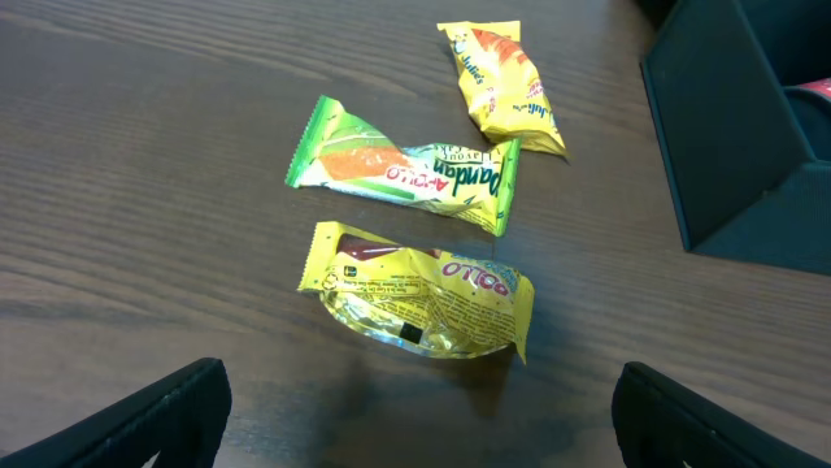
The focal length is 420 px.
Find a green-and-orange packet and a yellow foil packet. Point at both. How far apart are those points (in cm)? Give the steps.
Green-and-orange packet: pixel (448, 180), depth: about 22.3 cm
Yellow foil packet: pixel (439, 303), depth: about 18.4 cm
Offset across the image: about 5.9 cm
Depth offset = 22.3 - 18.4 = 3.9 cm
Straight-line distance = sqrt(offset across the image^2 + depth offset^2) = sqrt(5.9^2 + 3.9^2) = 7.1 cm
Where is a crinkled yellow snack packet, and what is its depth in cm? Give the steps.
Location: (509, 108)
Edges: (467, 103), (539, 77)
Size in pixels = sqrt((539 - 467)^2 + (103 - 77)^2) = 77 px
Actual size: about 4.7 cm
Distance = focal length * actual size / size in pixels = 420 * 4.7 / 77 = 25.6 cm
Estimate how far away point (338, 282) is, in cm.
18.7
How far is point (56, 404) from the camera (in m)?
0.170
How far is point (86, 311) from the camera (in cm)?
19.1
